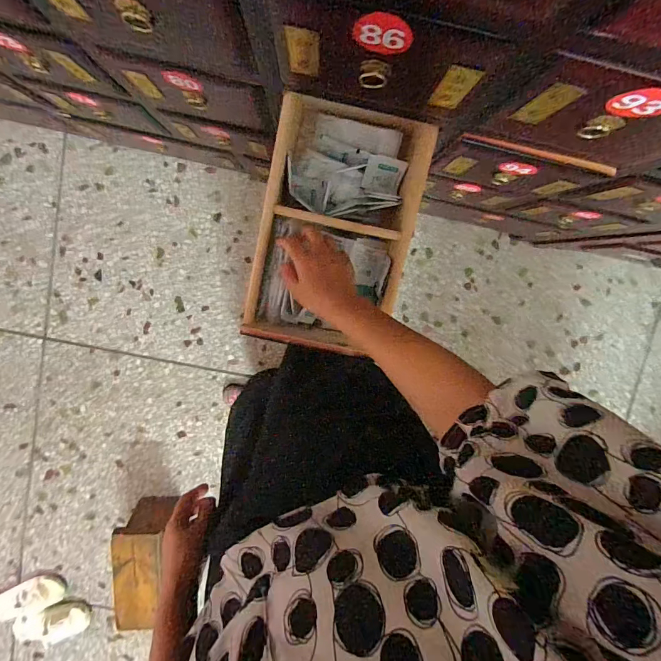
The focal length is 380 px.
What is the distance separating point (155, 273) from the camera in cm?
114.2

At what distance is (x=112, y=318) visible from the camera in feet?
3.865

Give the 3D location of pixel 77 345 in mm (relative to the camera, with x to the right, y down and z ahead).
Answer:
(-782, 42, 1176)

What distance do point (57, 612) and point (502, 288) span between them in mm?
1810

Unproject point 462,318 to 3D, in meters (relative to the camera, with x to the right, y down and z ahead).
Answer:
(0.425, -0.043, 1.243)

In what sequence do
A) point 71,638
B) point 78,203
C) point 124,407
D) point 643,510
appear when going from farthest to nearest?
point 71,638
point 124,407
point 78,203
point 643,510

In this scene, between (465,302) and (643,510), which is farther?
(465,302)

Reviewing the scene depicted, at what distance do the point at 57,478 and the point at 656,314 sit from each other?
201.4 cm

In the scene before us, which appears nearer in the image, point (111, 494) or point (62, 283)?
point (62, 283)

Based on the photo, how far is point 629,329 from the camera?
50.05 inches

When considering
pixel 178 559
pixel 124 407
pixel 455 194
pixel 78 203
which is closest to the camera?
pixel 178 559

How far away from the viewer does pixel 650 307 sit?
125.6 centimetres

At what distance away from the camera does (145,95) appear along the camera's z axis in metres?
0.553

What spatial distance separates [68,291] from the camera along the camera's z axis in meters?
1.141

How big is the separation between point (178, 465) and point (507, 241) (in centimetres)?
127.1

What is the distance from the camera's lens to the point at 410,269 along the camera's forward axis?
3.946ft

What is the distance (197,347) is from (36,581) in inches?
37.55

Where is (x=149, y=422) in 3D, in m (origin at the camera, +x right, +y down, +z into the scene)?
(-0.575, 0.288, 1.223)

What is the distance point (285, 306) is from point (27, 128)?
1.064 metres

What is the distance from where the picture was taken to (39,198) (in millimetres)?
1089

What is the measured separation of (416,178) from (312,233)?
16.5 centimetres

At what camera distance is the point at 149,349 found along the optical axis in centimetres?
118.9

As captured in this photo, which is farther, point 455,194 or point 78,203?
point 78,203
